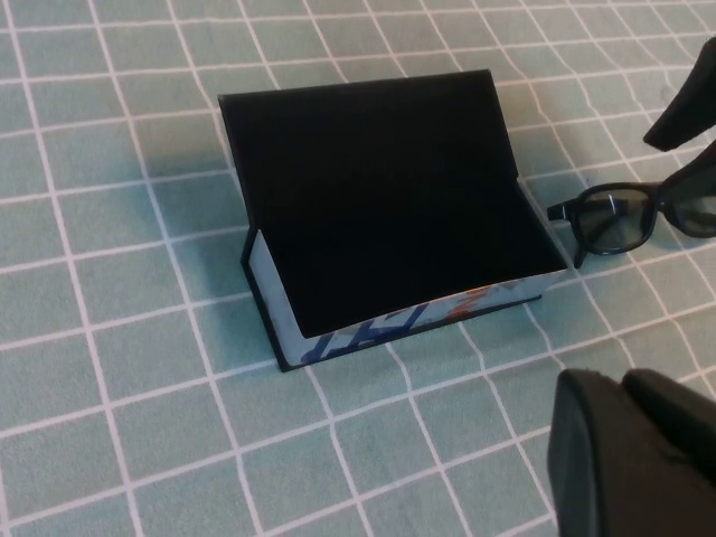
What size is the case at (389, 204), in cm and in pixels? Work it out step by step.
True size ≈ 13.8 cm
Edges: (354, 83), (425, 329)
Apparent size = sqrt((425 - 354)^2 + (329 - 83)^2) = 256 px
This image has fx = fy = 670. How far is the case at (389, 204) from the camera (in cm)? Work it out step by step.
Distance = focal length * true size / apparent size = 670 * 13.8 / 256 = 36.1 cm
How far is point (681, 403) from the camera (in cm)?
9.8
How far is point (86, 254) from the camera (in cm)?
34.3
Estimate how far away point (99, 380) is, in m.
0.31
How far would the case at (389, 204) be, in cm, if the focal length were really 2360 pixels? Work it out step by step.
Distance = focal length * true size / apparent size = 2360 * 13.8 / 256 = 127.2 cm
